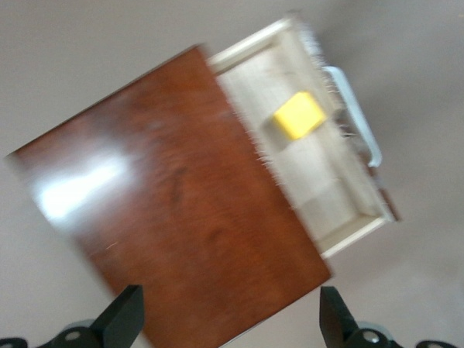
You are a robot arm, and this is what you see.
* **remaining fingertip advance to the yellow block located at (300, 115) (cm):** 32
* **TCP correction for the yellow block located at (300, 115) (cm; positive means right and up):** [+9, +15]
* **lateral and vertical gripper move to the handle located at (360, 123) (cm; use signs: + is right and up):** [+16, +13]
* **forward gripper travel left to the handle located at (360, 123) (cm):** 26
